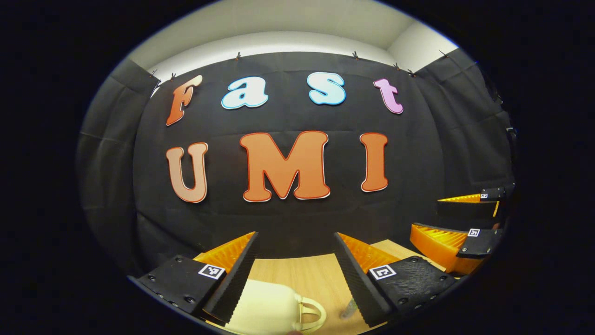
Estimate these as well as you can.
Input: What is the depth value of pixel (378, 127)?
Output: Looks like 58 cm.
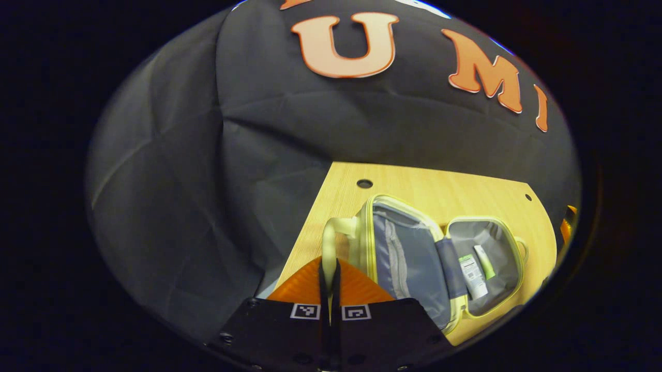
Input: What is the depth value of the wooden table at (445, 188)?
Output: Looks like 51 cm.
